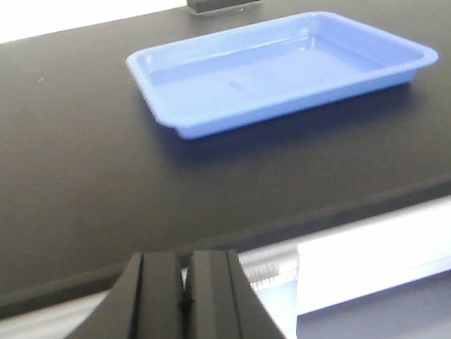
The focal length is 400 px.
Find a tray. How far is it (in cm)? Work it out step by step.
Location: (224, 80)
Opposite edges: (145, 99), (397, 36)
Span in the image = sqrt((397 - 145)**2 + (99 - 36)**2) = 260 px
Actual span ~ 32.4 cm
Depth = focal length * actual span / span in the image = 400 * 32.4 / 260 = 49.8 cm
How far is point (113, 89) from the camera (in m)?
0.56
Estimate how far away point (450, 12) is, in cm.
64.4
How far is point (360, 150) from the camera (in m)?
0.37
